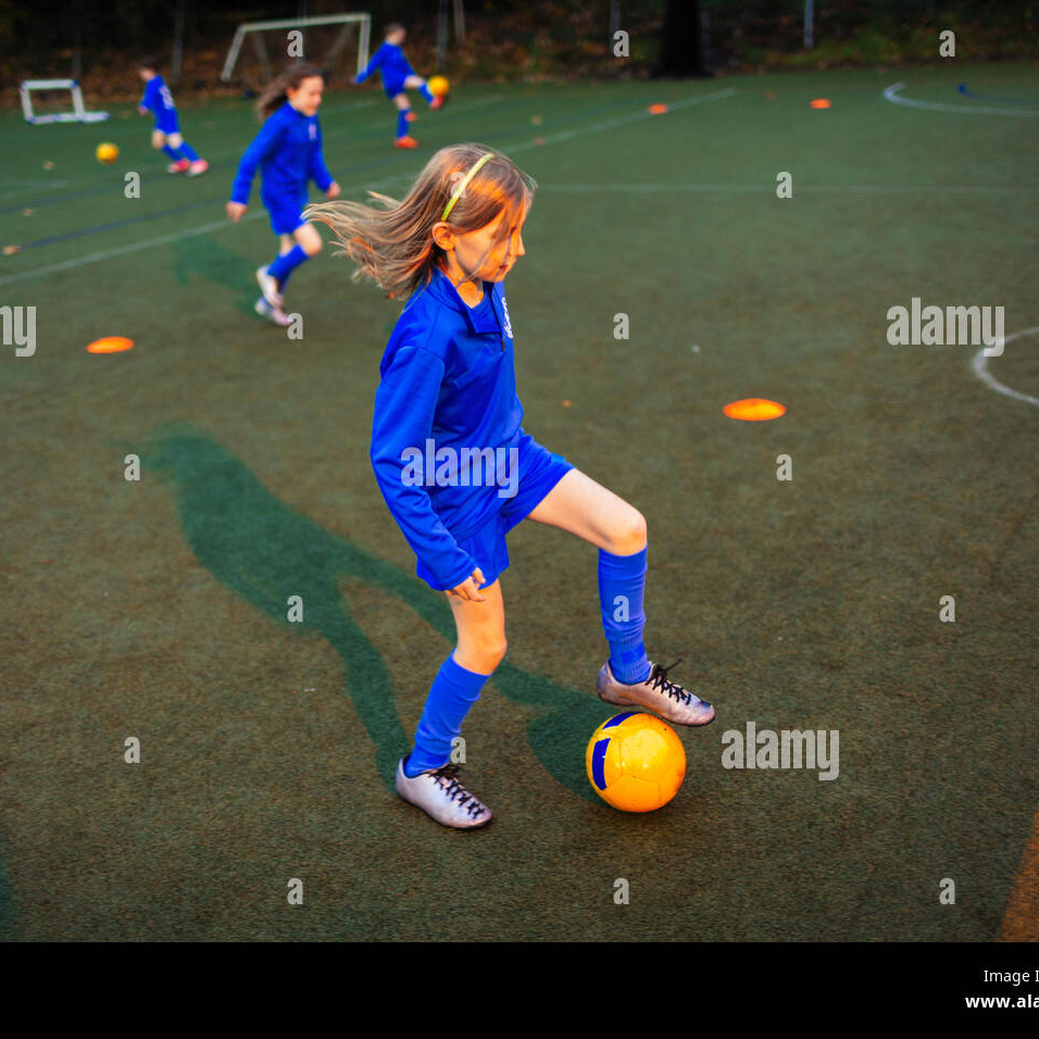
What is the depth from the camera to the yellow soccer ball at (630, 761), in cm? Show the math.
Edges: (585, 761), (686, 762)
Real size parallel to the image plane ~ 29.5 cm
Apparent size = sqrt((686 - 585)**2 + (762 - 761)**2) = 101 px
Focal length ~ 1170 px
Distance = focal length * real size / apparent size = 1170 * 29.5 / 101 = 341.7 cm
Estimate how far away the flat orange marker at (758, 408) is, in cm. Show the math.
Edges: (722, 409), (785, 409)
Real size parallel to the image plane ~ 34.8 cm
Apparent size = 785 - 722 = 63 px
Distance = focal length * real size / apparent size = 1170 * 34.8 / 63 = 646.3 cm
